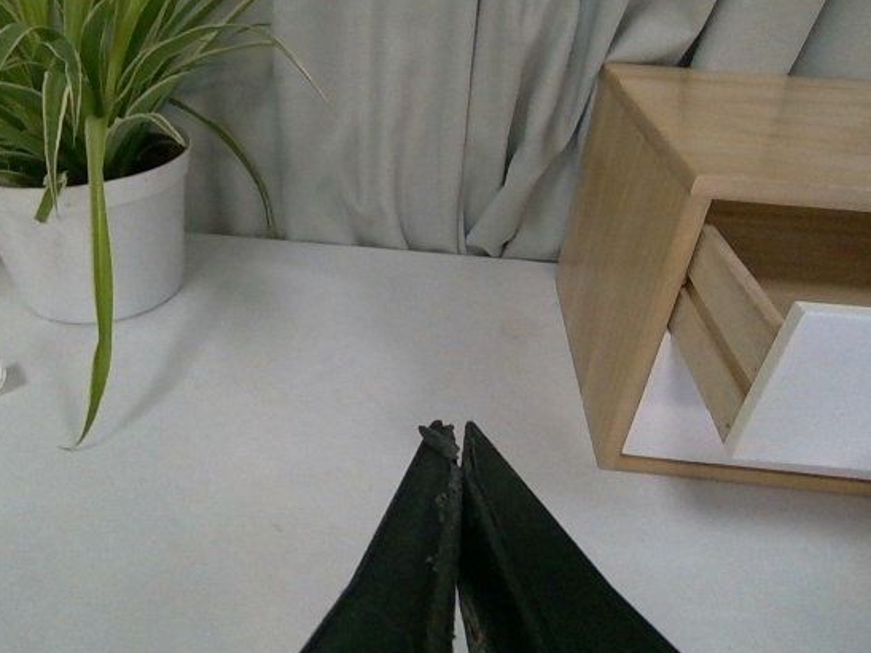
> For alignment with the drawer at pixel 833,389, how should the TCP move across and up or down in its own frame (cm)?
The gripper should go 16.4 centimetres right and 7.7 centimetres down.
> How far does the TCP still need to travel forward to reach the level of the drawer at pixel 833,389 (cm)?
12.1 centimetres from the fingertips.
